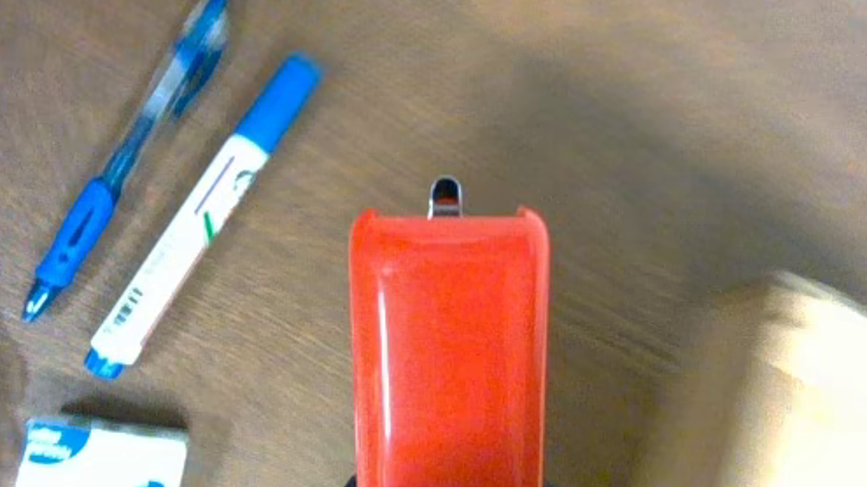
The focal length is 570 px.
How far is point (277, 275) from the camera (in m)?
0.233
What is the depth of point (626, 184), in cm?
26.8
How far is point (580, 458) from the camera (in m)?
0.265
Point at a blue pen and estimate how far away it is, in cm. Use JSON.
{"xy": [235, 167], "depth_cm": 21.4}
